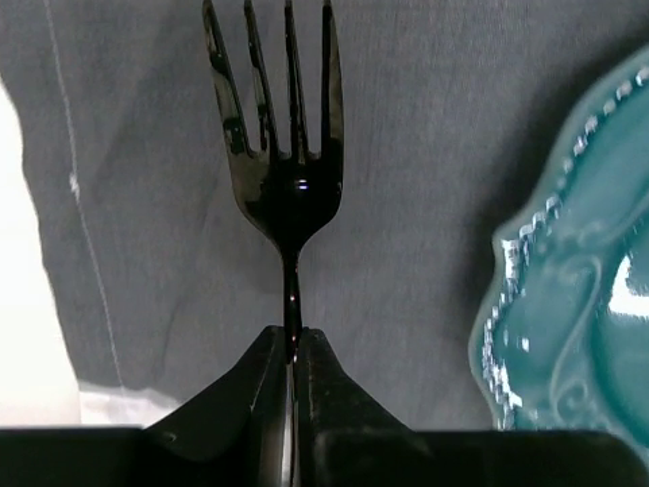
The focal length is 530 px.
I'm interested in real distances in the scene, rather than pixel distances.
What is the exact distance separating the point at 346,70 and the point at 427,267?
0.061 metres

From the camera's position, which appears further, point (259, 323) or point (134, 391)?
point (134, 391)

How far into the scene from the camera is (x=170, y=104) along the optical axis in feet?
0.507

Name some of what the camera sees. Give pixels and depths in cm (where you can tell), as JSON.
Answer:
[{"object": "plate", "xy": [633, 313], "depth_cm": 15.1}, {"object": "placemat", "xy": [417, 111], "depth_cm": 14.1}, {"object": "tines", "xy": [294, 100]}]

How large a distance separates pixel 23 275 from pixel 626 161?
20.3cm

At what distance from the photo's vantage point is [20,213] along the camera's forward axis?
0.609 feet

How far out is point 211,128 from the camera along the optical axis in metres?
0.155

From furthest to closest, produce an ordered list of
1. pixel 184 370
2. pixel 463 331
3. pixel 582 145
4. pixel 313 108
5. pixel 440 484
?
pixel 184 370, pixel 463 331, pixel 313 108, pixel 582 145, pixel 440 484

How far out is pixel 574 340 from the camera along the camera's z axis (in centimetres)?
15.3

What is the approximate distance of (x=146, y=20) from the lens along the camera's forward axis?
14.5 centimetres

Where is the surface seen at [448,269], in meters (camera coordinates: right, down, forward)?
(0.037, 0.008, 0.159)

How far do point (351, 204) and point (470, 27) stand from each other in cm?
5.5

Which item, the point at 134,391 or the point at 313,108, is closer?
the point at 313,108

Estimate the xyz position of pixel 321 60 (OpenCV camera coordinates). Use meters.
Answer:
(-0.001, -0.047, 0.139)

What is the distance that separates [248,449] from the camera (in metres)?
0.067

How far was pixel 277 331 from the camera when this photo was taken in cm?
13.8

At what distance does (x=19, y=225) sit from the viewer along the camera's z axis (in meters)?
0.188

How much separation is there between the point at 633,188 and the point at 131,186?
0.468 feet
